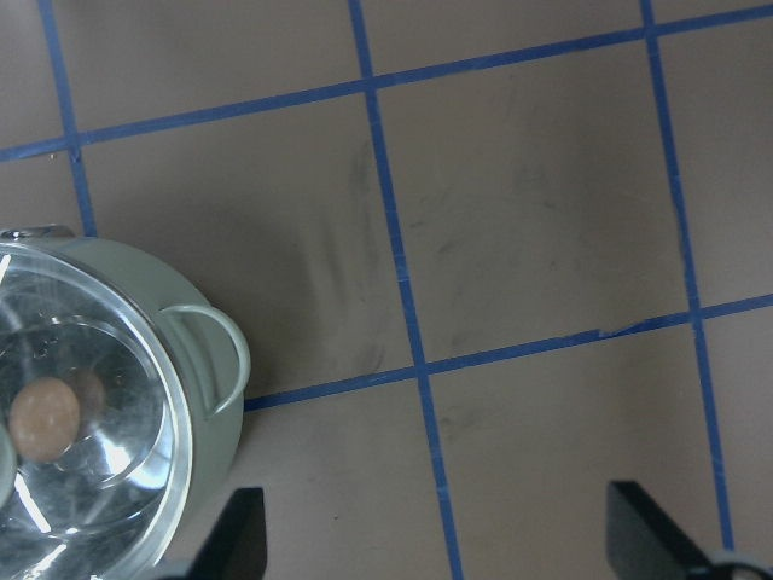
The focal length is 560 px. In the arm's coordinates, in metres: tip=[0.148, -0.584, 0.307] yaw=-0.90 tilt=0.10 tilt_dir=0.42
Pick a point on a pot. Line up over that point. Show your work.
Pot: at (125, 371)
Where the gripper would land: (396, 363)
Error right in the image ≈ -0.201 m
Error up in the image ≈ 0.004 m
Image right, in the arm's axes = (cos(yaw), sin(yaw)) = (cos(-0.90), sin(-0.90)) = (0.622, -0.783)
Image up, in the arm's axes = (-sin(yaw), cos(yaw)) = (0.783, 0.622)
Move = error right × image right + error up × image up = -0.201 × (0.622, -0.783) + 0.004 × (0.783, 0.622) = (-0.122, 0.160) m
Target = tip + move = (0.148, -0.584) + (-0.122, 0.160) = (0.026, -0.424) m
Length of the move = √((-0.122)² + 0.160²) = 0.201 m
Lined up before moving (within 0.02 m)? 0.201 ≥ 0.02, so no
